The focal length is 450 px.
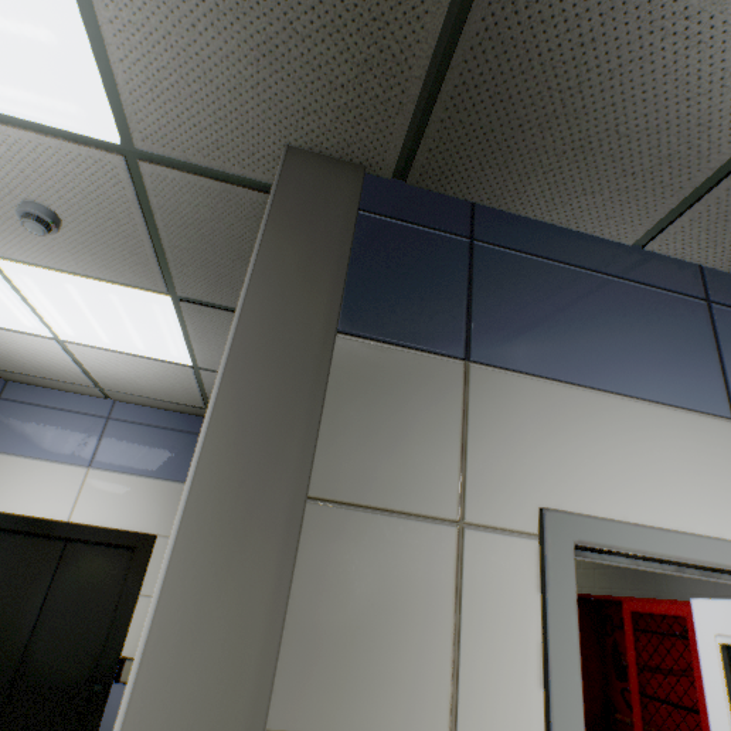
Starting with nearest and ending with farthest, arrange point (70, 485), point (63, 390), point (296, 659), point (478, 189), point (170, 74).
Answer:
point (296, 659), point (170, 74), point (478, 189), point (70, 485), point (63, 390)

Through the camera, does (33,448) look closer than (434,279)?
No

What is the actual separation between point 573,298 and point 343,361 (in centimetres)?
90

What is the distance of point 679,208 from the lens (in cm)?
167

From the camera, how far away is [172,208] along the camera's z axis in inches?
78.3

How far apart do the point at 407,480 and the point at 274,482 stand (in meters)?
0.36

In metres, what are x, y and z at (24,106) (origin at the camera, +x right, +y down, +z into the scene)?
(-1.20, -0.91, 1.63)

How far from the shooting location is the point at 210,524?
107 cm

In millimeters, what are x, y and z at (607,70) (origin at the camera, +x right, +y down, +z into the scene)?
(668, -814, 1278)

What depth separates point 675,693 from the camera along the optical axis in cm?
310

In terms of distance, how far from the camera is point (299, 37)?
1308 millimetres

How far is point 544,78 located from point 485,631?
152 cm

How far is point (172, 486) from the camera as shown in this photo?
4326 millimetres

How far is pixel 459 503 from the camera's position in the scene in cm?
125

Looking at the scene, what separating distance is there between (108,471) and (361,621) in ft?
13.2

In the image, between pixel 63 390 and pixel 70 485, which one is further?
pixel 63 390

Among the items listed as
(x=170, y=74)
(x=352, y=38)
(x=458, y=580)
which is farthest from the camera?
(x=170, y=74)

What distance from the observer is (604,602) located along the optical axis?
12.9ft

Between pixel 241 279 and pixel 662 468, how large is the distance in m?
2.02

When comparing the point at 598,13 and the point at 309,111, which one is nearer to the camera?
the point at 598,13

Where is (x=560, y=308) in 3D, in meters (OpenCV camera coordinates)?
(0.70, -0.20, 1.62)

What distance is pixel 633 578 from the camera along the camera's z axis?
3683 mm

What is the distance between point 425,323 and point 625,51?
891mm
